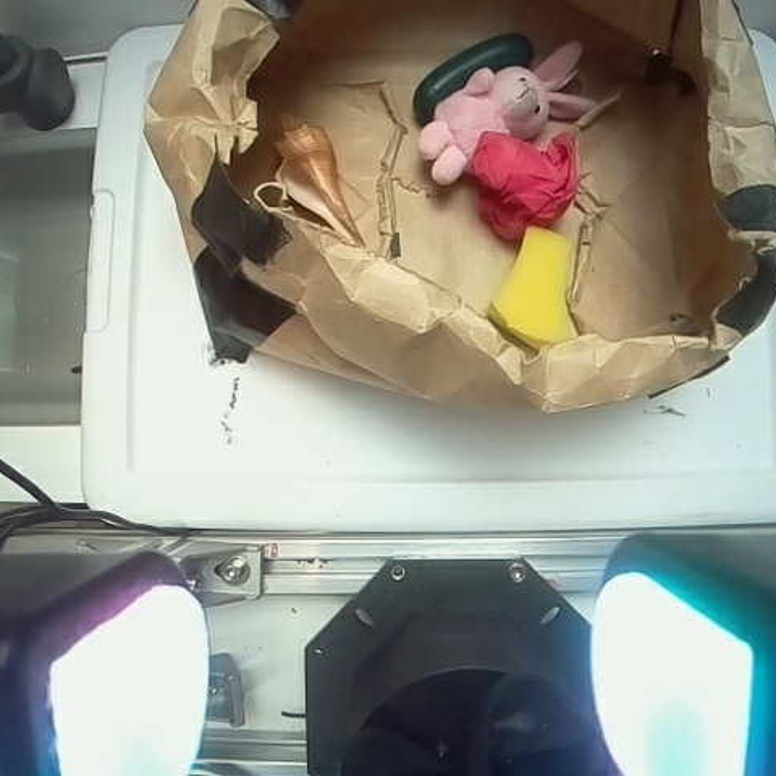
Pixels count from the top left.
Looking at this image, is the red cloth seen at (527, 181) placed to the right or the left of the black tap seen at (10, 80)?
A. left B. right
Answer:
B
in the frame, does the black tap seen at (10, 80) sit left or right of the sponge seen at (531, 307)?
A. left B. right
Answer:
A
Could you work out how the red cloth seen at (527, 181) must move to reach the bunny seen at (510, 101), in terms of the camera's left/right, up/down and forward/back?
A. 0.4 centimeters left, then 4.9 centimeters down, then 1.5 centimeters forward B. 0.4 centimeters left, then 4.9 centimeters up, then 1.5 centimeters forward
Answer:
B
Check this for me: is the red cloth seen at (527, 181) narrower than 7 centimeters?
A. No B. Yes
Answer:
B
